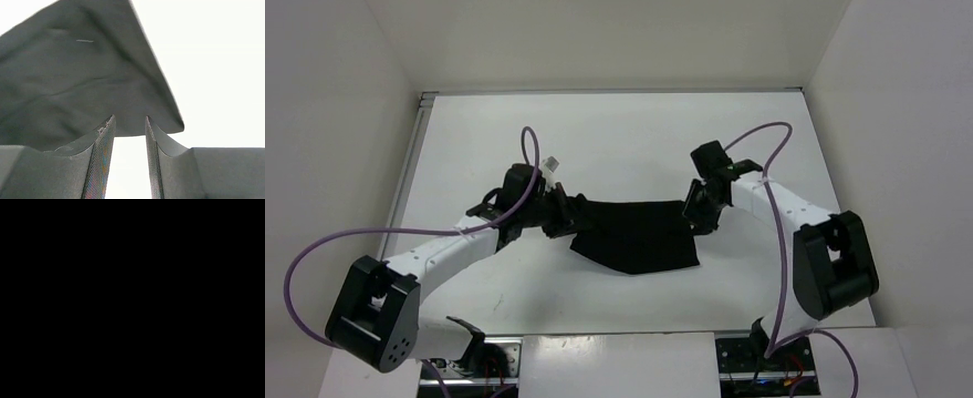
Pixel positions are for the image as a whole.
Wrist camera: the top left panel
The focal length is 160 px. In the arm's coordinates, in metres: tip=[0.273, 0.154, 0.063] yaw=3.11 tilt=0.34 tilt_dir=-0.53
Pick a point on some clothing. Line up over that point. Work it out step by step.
Clothing: pixel (83, 83)
Where the gripper would land: (144, 87)
Error right in the image ≈ -0.075 m
Error up in the image ≈ -0.004 m
Image right, in the arm's axes = (cos(yaw), sin(yaw)) = (cos(3.11), sin(3.11)) = (-1.000, 0.032)
Image up, in the arm's axes = (-sin(yaw), cos(yaw)) = (-0.032, -1.000)
Move = error right × image right + error up × image up = -0.075 × (-1.000, 0.032) + (-0.004) × (-0.032, -1.000) = (0.075, 0.002) m
New position = tip + move = (0.273, 0.154) + (0.075, 0.002) = (0.348, 0.156) m
Length of the move = √(0.075² + 0.002²) = 0.075 m
Lined up before the move (within 0.02 m)? 0.075 ≥ 0.02, so no
